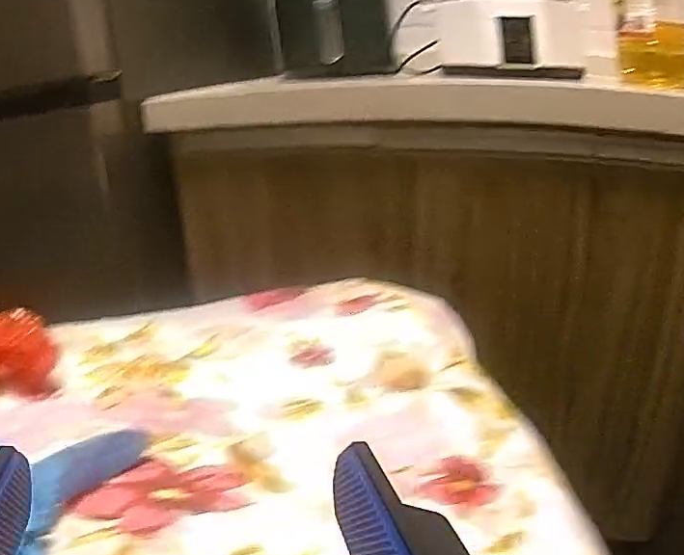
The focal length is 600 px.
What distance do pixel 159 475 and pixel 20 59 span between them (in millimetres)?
718

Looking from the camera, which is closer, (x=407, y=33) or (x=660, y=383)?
(x=660, y=383)

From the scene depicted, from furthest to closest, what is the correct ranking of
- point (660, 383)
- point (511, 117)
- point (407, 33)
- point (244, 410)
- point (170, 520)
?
point (407, 33) → point (660, 383) → point (511, 117) → point (244, 410) → point (170, 520)

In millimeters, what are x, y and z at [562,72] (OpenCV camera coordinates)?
(387, -336, 915)

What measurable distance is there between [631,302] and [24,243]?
0.909 m

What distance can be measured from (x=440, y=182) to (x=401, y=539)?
719mm

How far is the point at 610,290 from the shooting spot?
756 millimetres

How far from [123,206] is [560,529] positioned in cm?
73.3

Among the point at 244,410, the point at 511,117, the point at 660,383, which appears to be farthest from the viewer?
the point at 660,383

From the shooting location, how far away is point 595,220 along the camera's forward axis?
2.406 ft

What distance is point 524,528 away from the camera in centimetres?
24.6

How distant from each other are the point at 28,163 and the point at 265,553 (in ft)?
2.508

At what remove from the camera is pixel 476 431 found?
0.317 m

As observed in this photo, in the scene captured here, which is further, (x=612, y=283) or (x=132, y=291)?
(x=132, y=291)

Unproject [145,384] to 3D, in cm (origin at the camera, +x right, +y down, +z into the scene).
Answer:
(-12.4, 6.9, 36.1)

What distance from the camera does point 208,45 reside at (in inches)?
39.85

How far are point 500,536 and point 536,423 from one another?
65.7 centimetres

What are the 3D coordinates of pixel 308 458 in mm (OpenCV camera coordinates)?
(-16, 96, 309)

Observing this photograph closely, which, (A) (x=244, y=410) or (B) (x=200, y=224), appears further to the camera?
(B) (x=200, y=224)

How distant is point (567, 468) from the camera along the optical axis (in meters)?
0.863

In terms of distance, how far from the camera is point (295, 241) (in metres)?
0.869

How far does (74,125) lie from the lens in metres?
0.745

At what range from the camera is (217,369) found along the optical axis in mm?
393
